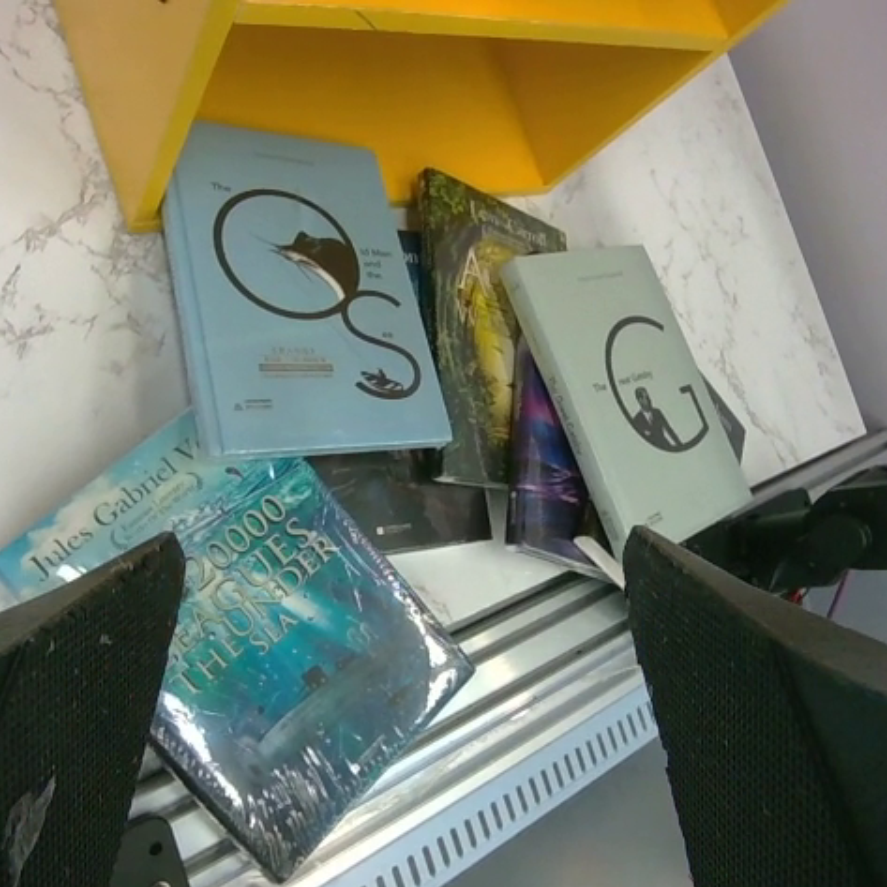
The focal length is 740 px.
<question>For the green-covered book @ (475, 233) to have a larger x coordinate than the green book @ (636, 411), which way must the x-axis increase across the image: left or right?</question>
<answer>Left.</answer>
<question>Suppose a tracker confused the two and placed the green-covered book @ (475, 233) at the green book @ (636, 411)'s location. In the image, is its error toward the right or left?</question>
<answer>Right.</answer>
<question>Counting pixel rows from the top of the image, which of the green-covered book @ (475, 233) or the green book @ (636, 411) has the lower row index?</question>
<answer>The green-covered book.</answer>
